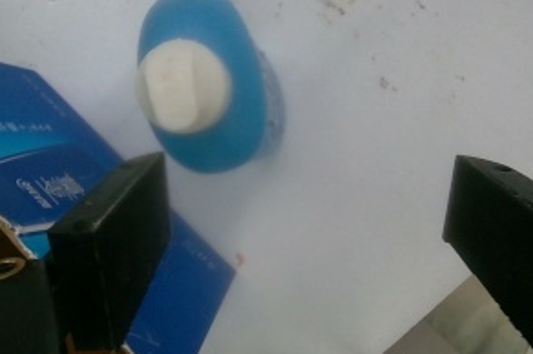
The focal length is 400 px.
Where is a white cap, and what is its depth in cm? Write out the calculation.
Position in the image: (183, 86)
Opposite edges: (137, 86), (230, 86)
Apparent span = 230 - 137 = 93 px
True span ≈ 3.2 cm
Depth = focal length · true span / apparent span = 400 · 3.2 / 93 = 13.8 cm
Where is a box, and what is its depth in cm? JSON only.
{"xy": [11, 159], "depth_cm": 21.6}
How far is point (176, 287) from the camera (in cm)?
25.2
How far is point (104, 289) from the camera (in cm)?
7.2
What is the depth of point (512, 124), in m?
0.309
